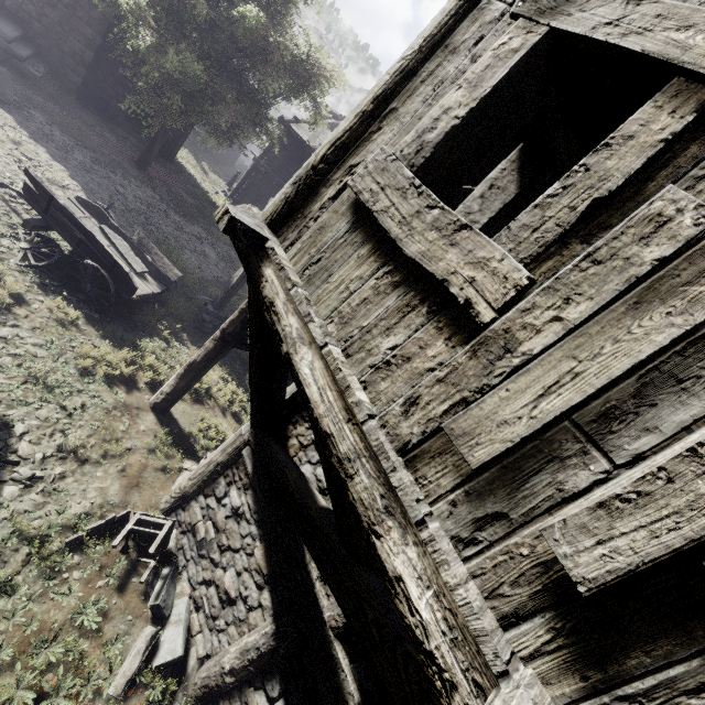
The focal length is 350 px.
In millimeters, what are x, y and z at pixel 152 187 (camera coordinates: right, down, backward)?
(-9172, -7555, -16172)

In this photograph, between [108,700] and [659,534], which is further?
[108,700]

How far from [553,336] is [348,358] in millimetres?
1010

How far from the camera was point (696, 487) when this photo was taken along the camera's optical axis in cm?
105

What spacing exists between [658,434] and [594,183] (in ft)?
3.36

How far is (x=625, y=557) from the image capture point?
1.09 metres

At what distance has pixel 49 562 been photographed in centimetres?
435

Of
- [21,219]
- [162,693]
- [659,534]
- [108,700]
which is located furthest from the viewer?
[21,219]

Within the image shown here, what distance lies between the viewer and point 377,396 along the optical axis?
1.82 m

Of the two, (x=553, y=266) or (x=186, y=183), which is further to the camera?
(x=186, y=183)

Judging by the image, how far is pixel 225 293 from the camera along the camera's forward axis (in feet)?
34.7

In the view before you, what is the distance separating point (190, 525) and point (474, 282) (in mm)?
5944

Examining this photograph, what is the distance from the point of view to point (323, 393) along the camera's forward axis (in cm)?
190

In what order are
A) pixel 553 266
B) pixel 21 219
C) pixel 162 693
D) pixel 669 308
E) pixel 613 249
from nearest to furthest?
1. pixel 669 308
2. pixel 613 249
3. pixel 553 266
4. pixel 162 693
5. pixel 21 219

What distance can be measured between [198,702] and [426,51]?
23.9 feet

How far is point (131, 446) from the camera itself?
21.1 ft

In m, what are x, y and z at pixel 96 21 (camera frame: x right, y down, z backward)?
(-11.53, -14.91, -15.88)

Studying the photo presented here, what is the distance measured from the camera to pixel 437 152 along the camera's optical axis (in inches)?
79.1

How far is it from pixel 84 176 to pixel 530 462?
1598 cm

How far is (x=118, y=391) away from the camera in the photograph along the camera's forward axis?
7051 mm

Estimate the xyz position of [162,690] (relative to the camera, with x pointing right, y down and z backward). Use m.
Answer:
(-2.33, 4.15, -4.33)

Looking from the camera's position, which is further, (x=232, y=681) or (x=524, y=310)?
(x=232, y=681)

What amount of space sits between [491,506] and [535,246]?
1.12m
